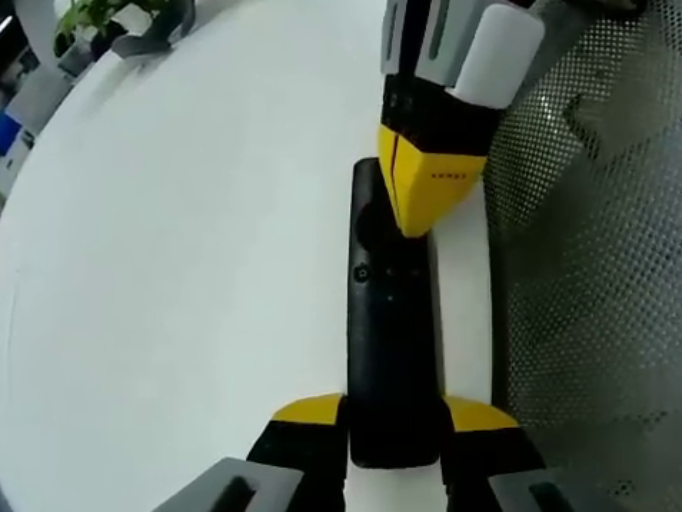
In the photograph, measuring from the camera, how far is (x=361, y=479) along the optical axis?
113mm

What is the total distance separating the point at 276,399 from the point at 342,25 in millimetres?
348

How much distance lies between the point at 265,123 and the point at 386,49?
0.133 metres

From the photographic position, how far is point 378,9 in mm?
272

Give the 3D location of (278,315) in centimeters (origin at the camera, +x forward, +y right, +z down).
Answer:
(15.2, -3.3, 3.0)

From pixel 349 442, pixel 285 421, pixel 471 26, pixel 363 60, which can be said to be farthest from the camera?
pixel 363 60

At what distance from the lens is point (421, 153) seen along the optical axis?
0.090m

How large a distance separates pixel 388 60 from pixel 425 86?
0.122ft

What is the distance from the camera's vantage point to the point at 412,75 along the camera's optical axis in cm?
9.4

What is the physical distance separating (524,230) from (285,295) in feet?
0.426

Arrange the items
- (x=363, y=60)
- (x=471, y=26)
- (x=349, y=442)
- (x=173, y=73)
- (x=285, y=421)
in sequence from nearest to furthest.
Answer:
(x=471, y=26) → (x=285, y=421) → (x=349, y=442) → (x=363, y=60) → (x=173, y=73)

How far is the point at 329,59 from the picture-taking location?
233 millimetres

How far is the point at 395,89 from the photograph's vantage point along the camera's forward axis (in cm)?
10.2

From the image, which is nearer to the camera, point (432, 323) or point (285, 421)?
point (285, 421)

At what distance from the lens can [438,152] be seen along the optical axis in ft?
0.293

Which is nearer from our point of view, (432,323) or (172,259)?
(432,323)

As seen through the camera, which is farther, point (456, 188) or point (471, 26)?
point (456, 188)

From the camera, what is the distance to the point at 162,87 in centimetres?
29.3

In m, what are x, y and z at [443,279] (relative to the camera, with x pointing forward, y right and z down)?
(0.140, 0.049, 0.012)

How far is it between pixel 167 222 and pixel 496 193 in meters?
0.221

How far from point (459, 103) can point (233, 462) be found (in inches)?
4.71

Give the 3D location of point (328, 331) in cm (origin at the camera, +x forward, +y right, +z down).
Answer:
(14.3, -0.7, 3.6)

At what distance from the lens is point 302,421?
0.088 meters
